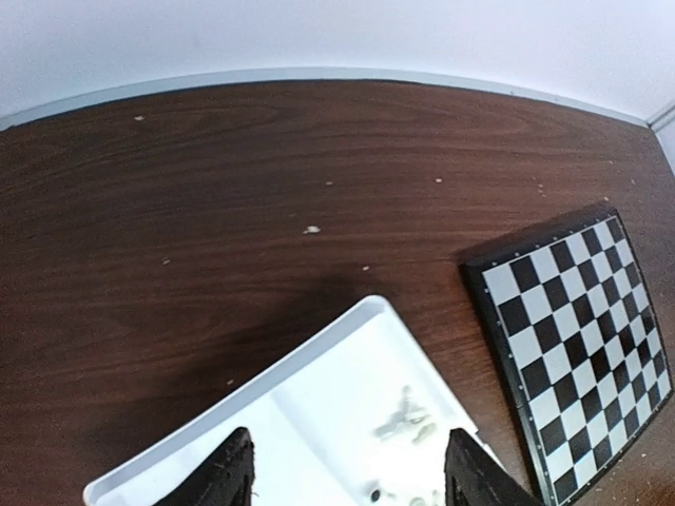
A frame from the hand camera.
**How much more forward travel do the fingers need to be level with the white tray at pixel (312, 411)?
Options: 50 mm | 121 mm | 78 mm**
121 mm

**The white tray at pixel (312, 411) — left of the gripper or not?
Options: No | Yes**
Yes

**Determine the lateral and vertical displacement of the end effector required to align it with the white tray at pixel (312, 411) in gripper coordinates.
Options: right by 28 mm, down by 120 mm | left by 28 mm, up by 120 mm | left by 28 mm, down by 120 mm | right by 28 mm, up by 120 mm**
left by 28 mm, down by 120 mm

